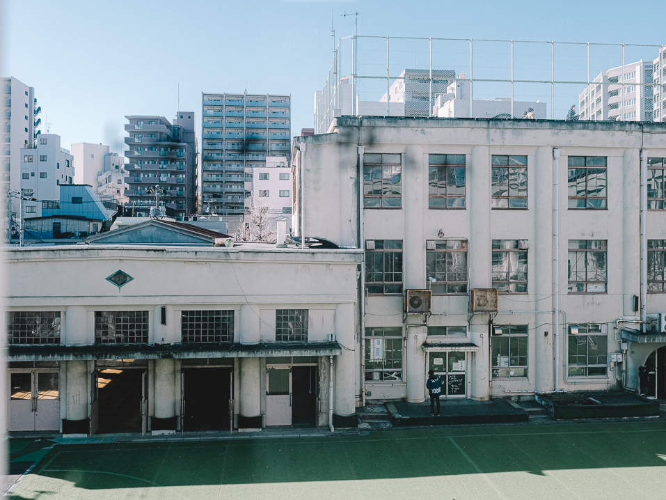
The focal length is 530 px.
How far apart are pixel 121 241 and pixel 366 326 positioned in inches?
292

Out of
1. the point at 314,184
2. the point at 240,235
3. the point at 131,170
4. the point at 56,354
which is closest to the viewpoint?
the point at 56,354

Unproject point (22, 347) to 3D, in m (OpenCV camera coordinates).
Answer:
(-6.95, 2.19, 11.64)

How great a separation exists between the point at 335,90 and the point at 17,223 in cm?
2001

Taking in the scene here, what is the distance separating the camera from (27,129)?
5240 cm

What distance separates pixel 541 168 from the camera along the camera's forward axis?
15.5 metres

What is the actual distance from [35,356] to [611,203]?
15.9 metres

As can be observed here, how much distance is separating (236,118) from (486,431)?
5288 cm

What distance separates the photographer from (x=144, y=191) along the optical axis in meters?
53.0

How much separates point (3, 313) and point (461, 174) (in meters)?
15.0

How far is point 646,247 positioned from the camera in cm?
1582

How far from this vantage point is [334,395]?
13.0 metres

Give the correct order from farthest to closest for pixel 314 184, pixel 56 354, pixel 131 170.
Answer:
pixel 131 170 → pixel 314 184 → pixel 56 354

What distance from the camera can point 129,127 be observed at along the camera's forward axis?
53096 mm

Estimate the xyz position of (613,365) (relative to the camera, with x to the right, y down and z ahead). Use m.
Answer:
(8.34, 3.42, 15.83)

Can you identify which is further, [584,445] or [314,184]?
[314,184]

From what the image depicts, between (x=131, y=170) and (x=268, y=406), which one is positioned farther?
(x=131, y=170)

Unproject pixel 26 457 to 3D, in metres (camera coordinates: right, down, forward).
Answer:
(-6.29, 4.25, 10.66)

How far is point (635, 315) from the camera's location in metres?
15.8

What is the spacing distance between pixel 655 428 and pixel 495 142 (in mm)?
8507

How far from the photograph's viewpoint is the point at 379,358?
1505cm

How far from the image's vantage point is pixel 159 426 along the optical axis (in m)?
12.3

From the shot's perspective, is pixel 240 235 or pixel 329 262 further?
pixel 240 235
